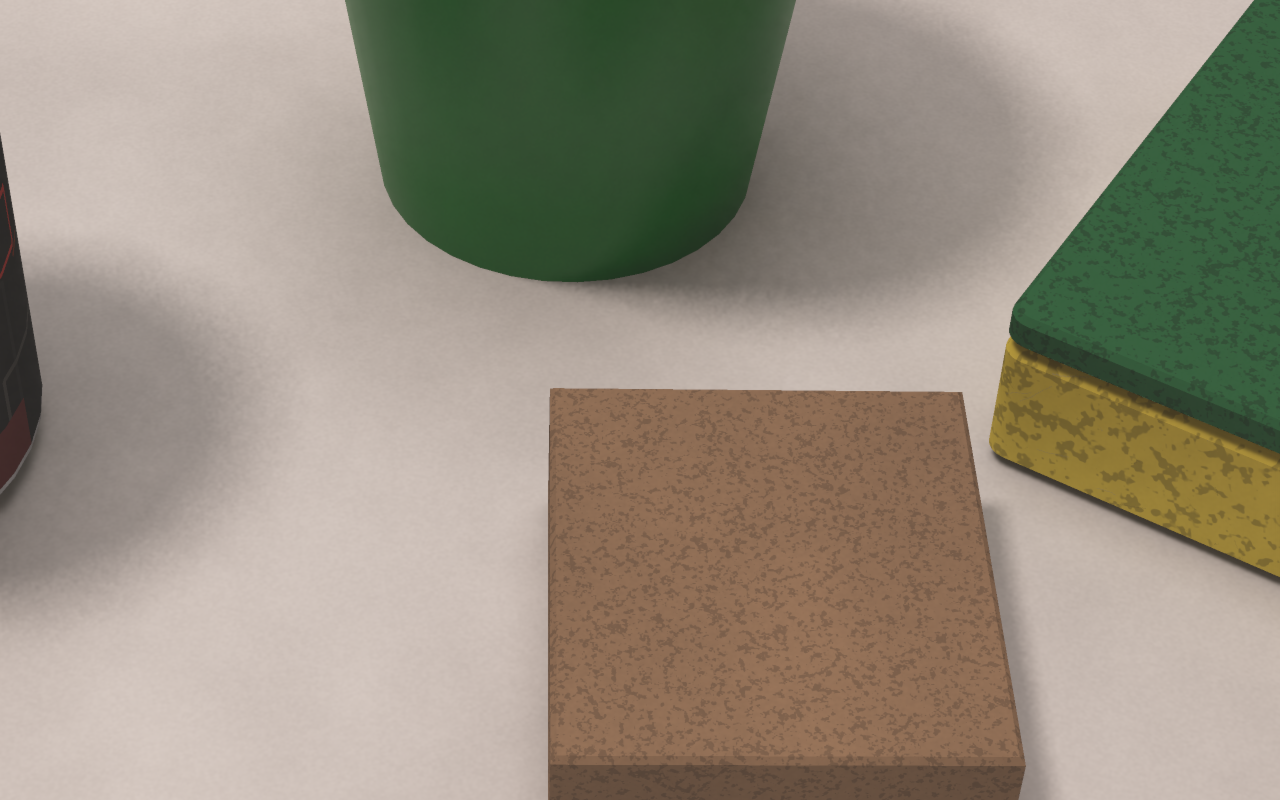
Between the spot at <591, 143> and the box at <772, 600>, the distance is 9.2 centimetres.
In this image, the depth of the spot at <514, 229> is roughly 41.8 centimetres.
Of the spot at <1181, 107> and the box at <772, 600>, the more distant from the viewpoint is the spot at <1181, 107>.
